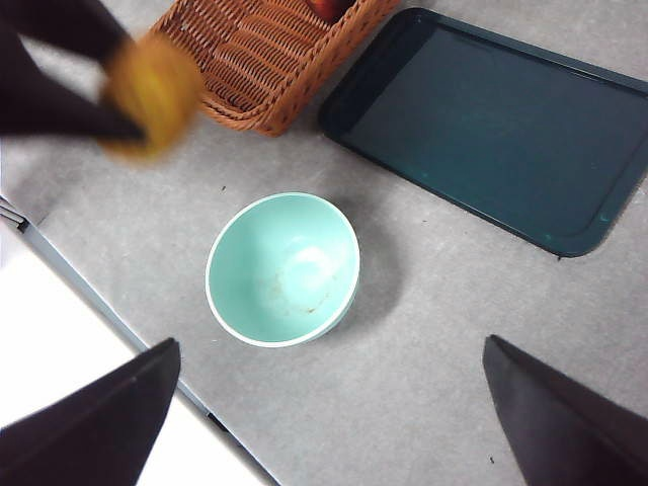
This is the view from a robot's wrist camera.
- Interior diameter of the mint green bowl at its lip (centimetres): 10.9
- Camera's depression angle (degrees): 62
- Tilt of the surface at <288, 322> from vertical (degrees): 43
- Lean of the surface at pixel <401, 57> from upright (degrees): 90
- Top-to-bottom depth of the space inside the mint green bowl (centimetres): 5.9
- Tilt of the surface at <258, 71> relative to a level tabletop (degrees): 2
